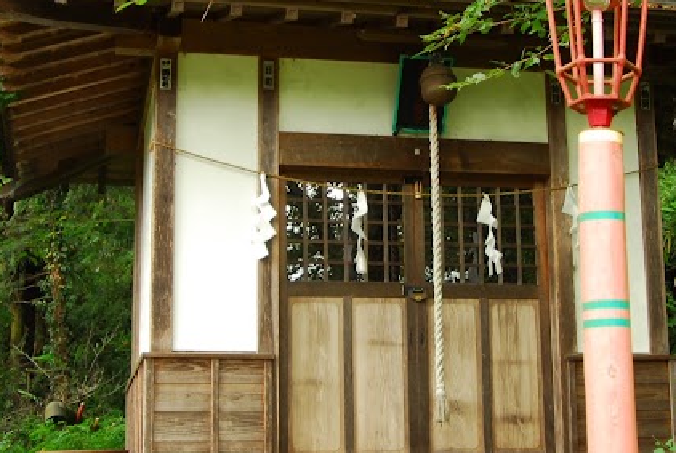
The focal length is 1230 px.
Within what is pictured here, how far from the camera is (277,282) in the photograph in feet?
28.3

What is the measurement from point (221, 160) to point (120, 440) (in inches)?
316

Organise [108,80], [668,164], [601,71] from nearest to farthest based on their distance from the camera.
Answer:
[601,71] → [108,80] → [668,164]

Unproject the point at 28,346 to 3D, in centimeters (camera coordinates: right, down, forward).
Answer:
(-483, 187, 1950)

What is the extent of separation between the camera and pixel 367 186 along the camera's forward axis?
29.6 feet

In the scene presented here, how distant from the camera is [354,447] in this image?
8600mm

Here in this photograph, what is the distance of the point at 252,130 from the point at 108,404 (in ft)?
34.2

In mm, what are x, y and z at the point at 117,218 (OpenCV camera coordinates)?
(-3221, -120, 18185)

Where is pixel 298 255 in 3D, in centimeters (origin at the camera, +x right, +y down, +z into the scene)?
(-28, 21, 884)

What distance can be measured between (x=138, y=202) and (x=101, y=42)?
2.84 meters

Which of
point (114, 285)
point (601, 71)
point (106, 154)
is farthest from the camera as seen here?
point (114, 285)

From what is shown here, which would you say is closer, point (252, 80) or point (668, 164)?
point (252, 80)

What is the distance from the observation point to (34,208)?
18.3 metres

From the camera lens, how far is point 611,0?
4476mm

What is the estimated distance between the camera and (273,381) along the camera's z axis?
8.43 metres

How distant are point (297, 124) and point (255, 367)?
69.8 inches

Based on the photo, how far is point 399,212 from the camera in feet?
29.6

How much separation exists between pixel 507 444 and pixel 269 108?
2.94m

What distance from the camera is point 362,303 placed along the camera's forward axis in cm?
881

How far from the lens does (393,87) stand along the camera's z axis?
9.06 m

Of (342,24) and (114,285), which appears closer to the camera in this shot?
(342,24)

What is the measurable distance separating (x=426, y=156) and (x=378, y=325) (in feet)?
4.24

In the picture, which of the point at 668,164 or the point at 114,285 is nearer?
the point at 668,164
